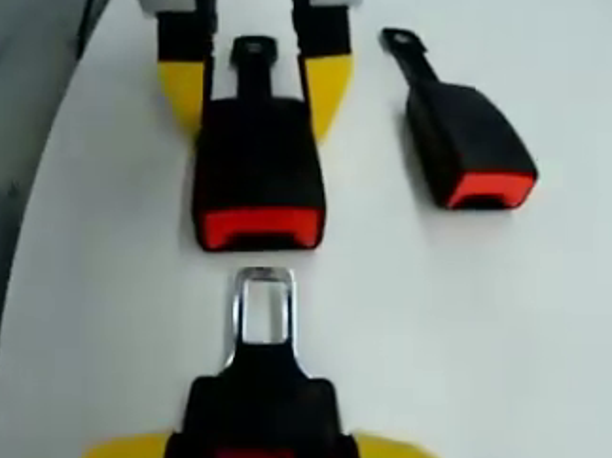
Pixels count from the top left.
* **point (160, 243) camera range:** 6 in.
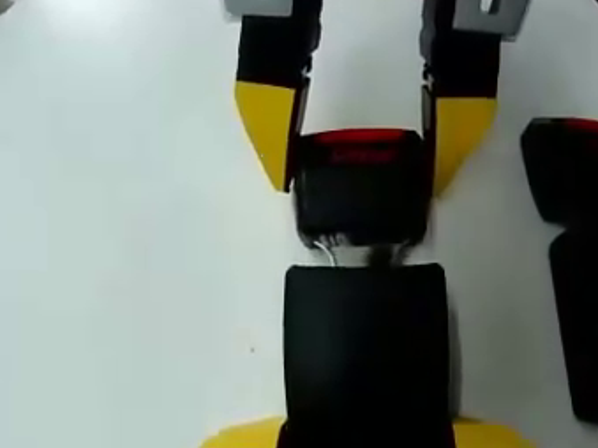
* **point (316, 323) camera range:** 4 in.
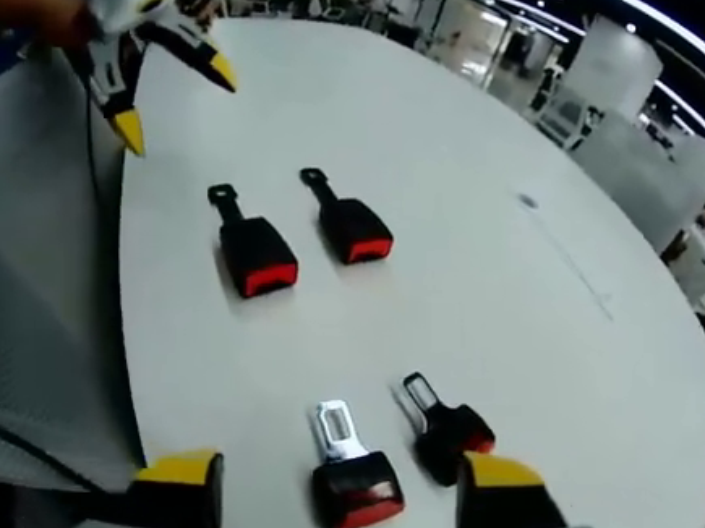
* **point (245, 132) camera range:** 18 in.
